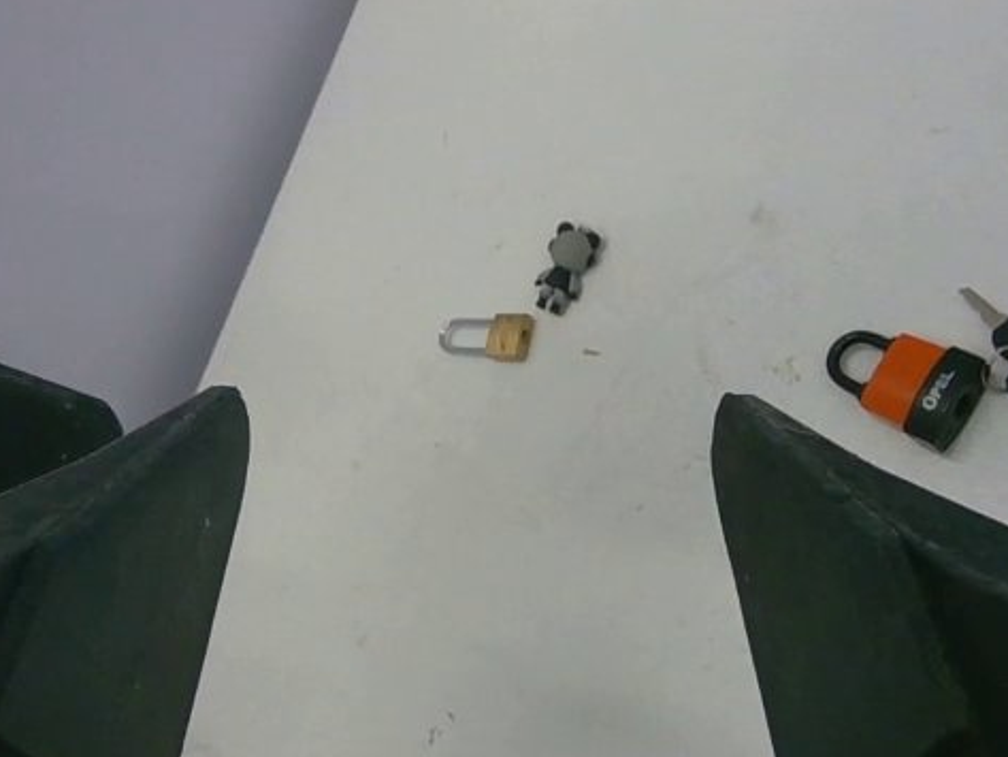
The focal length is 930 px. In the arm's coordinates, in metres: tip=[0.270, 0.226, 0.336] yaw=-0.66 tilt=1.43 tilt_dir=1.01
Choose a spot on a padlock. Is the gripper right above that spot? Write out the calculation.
Padlock: at (919, 393)
Where the gripper would land: (961, 661)
Offset right in the picture ~ 0.014 m, after correcting for the viewing angle (in raw pixels, the point is left of the landing spot)
Offset up in the picture ~ 0.111 m
Picture right, in the arm's axes = (cos(yaw), sin(yaw)) = (cos(-0.66), sin(-0.66)) = (0.790, -0.613)
Picture up, in the arm's axes = (-sin(yaw), cos(yaw)) = (0.613, 0.790)
Move = offset right * picture right + offset up * picture up = 0.014 * (0.790, -0.613) + 0.111 * (0.613, 0.790) = (0.079, 0.079) m
New position = tip + move = (0.270, 0.226) + (0.079, 0.079) = (0.349, 0.305) m
Distance to move = sqrt(0.079**2 + 0.079**2) = 0.112 m
Lined up (within 0.02 m)? 0.112 >= 0.02, so no
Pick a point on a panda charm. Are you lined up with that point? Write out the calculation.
Panda charm: at (574, 244)
Where the gripper would land: (961, 661)
Offset right in the picture ~ -0.167 m
Offset up in the picture ~ 0.265 m
Picture right, in the arm's axes = (cos(yaw), sin(yaw)) = (cos(-0.66), sin(-0.66)) = (0.790, -0.613)
Picture up, in the arm's axes = (-sin(yaw), cos(yaw)) = (0.613, 0.790)
Move = offset right * picture right + offset up * picture up = -0.167 * (0.790, -0.613) + 0.265 * (0.613, 0.790) = (0.031, 0.312) m
New position = tip + move = (0.270, 0.226) + (0.031, 0.312) = (0.301, 0.538) m
Distance to move = sqrt(0.031**2 + 0.312**2) = 0.314 m
Lined up (within 0.02 m)? 0.314 >= 0.02, so no
